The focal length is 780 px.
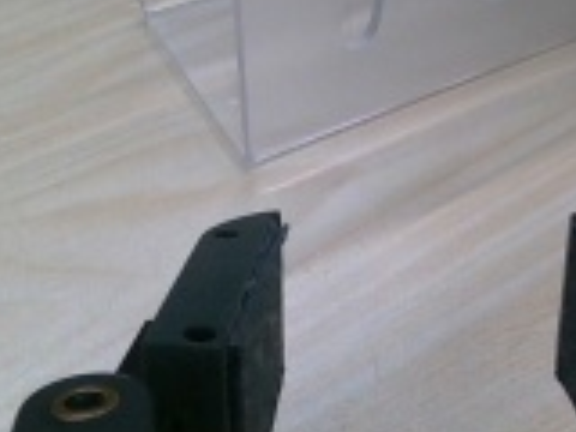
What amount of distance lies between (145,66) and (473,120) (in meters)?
0.087

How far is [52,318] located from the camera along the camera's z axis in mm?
167

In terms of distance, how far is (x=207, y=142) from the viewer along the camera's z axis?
0.198 meters

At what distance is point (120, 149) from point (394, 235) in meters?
0.070

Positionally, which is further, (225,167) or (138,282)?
(225,167)

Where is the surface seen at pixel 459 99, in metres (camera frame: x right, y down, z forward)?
(0.046, -0.031, 0.207)

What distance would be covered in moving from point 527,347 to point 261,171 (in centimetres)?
7.6

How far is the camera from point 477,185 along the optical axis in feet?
0.621

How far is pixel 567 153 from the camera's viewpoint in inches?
7.70

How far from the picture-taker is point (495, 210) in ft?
0.604

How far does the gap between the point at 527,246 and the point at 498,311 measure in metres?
0.020

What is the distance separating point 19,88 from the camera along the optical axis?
0.685 ft

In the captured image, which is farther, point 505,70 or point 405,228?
point 505,70

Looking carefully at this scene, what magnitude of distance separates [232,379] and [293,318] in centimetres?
8.7

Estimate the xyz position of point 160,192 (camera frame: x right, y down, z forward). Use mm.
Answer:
(-29, -5, 188)

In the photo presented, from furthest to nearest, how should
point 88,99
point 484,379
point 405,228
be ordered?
point 88,99
point 405,228
point 484,379

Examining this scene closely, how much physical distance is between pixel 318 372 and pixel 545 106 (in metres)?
0.100

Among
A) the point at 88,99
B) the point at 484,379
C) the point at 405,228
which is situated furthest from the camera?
the point at 88,99

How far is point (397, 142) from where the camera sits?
198mm

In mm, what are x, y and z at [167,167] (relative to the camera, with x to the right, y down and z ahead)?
(-28, -11, 193)

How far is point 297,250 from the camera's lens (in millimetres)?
178

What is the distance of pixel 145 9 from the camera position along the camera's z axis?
8.83 inches
